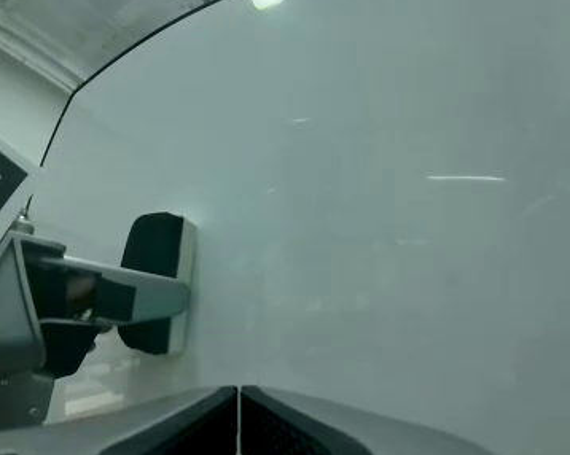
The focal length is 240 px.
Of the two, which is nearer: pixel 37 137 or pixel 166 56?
pixel 166 56

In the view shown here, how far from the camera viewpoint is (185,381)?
148mm

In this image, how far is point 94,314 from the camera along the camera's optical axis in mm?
96

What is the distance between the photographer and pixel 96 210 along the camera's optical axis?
254 millimetres

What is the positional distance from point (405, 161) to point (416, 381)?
0.458 ft

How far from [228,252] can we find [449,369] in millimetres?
165

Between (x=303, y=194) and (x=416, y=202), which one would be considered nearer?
(x=416, y=202)

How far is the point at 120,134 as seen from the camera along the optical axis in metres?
0.295

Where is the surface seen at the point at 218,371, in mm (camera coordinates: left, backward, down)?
(44, -145, 101)

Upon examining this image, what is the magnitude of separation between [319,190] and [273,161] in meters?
0.047

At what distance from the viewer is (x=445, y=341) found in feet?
0.398

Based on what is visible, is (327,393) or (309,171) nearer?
(327,393)

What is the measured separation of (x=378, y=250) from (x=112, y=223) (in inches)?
10.57

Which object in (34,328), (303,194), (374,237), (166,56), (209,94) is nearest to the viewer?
(34,328)

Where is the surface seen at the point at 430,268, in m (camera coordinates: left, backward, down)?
(-0.088, -0.138, 0.022)

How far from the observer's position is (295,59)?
0.770 feet

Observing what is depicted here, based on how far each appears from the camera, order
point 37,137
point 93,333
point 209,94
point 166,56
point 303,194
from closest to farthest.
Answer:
point 93,333 < point 303,194 < point 209,94 < point 166,56 < point 37,137

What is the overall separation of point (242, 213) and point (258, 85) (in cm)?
14.5

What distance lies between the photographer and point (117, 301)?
0.355 ft

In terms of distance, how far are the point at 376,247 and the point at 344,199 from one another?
39 mm

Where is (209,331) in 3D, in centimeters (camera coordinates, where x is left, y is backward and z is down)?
(5.4, -15.8, 7.6)

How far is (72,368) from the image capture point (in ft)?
0.298

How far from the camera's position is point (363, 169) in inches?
6.79
